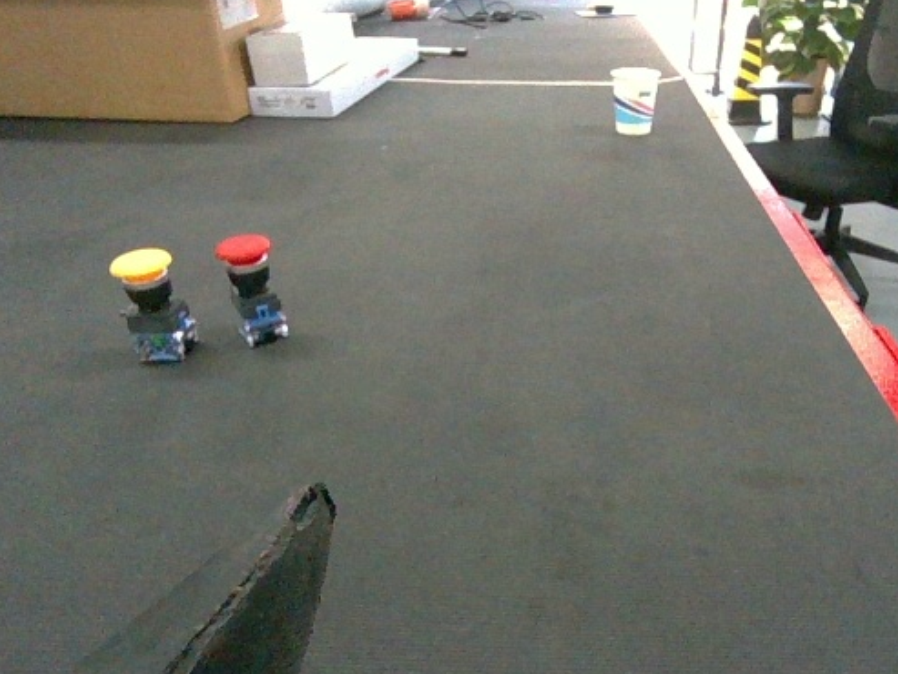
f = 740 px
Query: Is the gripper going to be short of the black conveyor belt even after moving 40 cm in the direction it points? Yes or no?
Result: No
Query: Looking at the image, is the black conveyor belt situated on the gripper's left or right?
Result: Right
